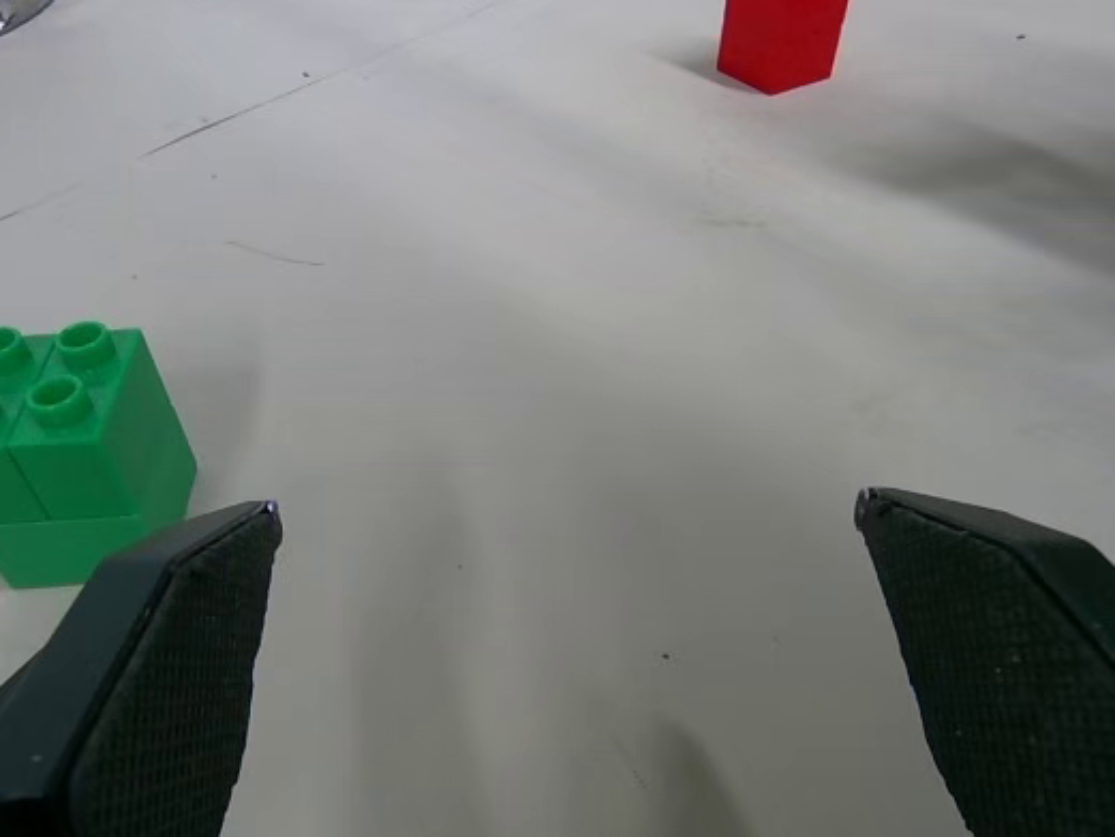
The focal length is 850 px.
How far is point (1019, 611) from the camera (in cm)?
7.2
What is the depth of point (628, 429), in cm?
17.9
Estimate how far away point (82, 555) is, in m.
0.154
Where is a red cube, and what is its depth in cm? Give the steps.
Position in the image: (784, 20)
Edges: (724, 19), (839, 34)
Size in pixels = √((839 − 724)² + (34 − 19)²) = 116 px
True size ≈ 3.9 cm
Depth = focal length × true size / size in pixels = 850 × 3.9 / 116 = 28.6 cm
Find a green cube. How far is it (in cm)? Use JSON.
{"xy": [54, 452], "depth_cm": 13.6}
